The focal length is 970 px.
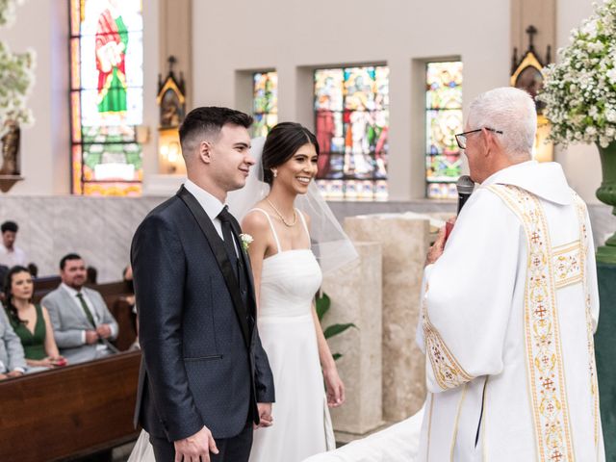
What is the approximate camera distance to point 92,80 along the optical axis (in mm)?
16250

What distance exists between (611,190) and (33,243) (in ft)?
43.5

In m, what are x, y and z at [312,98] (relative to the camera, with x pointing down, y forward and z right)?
(-1.94, 14.19, 0.06)

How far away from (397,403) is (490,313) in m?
4.38

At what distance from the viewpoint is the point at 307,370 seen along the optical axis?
388 centimetres

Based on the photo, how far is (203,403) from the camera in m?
2.79

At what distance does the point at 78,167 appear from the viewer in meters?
16.4

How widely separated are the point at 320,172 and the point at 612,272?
34.0 ft

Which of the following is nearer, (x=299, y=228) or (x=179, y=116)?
(x=299, y=228)

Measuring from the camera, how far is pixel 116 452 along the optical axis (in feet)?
21.6

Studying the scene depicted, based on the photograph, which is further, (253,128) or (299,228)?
(253,128)

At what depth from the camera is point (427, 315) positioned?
2.67 meters

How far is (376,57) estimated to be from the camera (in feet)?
43.5

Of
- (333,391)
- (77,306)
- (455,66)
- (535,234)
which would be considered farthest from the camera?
(455,66)

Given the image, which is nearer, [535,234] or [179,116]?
[535,234]

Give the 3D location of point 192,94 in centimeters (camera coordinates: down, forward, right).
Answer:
(-207, 1474, -176)

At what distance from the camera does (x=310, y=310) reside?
12.9 feet

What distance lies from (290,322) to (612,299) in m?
1.29

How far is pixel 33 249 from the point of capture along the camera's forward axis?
1589 cm

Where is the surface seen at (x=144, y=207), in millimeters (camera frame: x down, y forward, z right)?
(-362, 14898, -2507)

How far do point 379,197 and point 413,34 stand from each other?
234 cm

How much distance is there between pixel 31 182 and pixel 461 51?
7.62m

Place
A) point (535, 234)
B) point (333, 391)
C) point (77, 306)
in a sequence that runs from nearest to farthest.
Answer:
1. point (535, 234)
2. point (333, 391)
3. point (77, 306)
